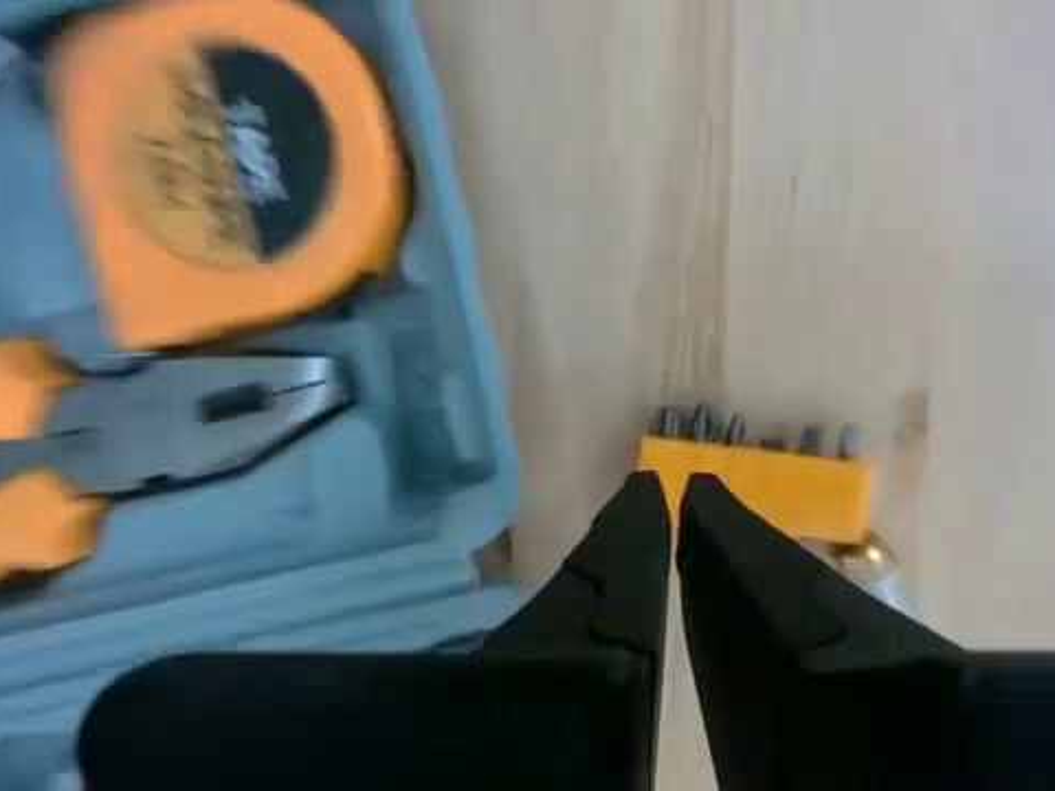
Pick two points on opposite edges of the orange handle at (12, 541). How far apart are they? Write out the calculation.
Actual size ≈ 1.6 cm
Opposite edges: (0, 489), (20, 570)
Size in the image = √((20 − 0)² + (570 − 489)²) = 83 px
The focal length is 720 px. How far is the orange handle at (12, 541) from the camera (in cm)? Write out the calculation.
Distance = focal length × actual size / size in the image = 720 × 1.6 / 83 = 13.9 cm
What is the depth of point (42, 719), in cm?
13.9
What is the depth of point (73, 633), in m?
0.14
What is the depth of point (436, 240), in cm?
12.9
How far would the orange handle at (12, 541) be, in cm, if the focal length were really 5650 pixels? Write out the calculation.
Distance = focal length × actual size / size in the image = 5650 × 1.6 / 83 = 108.9 cm
